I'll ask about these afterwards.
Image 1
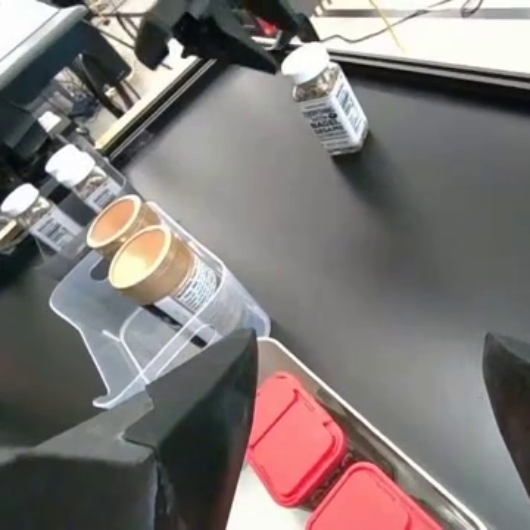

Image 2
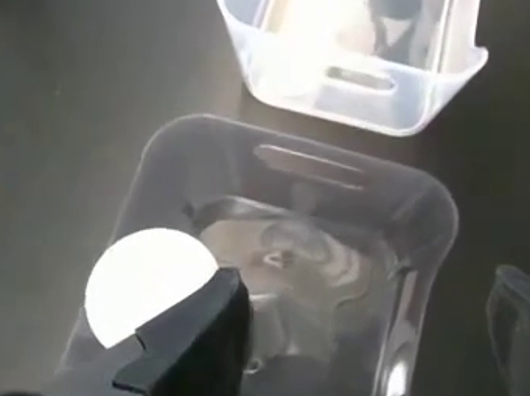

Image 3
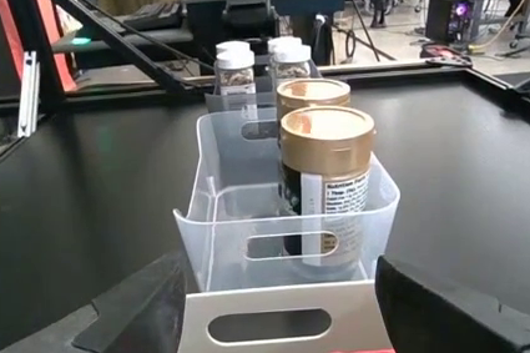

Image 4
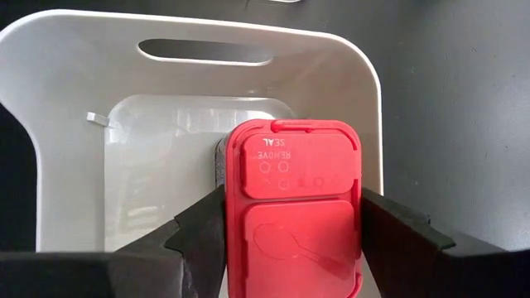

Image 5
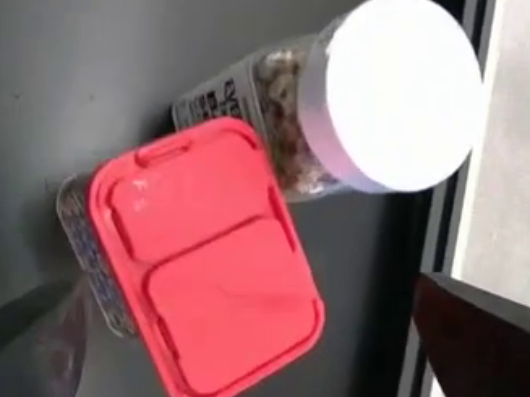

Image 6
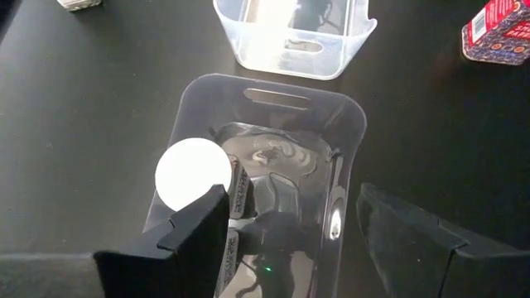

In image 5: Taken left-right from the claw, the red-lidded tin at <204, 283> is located 14 millimeters to the left.
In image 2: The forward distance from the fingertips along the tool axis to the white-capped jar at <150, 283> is 58 millimeters.
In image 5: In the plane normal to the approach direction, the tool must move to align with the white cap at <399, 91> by 30 millimeters to the right and 38 millimeters up.
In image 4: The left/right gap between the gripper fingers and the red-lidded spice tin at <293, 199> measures 4 millimeters to the left.
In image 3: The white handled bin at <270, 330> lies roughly 165 millimeters from the fingertips.
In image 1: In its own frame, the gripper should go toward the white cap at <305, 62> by 33 millimeters to the left and 82 millimeters up.
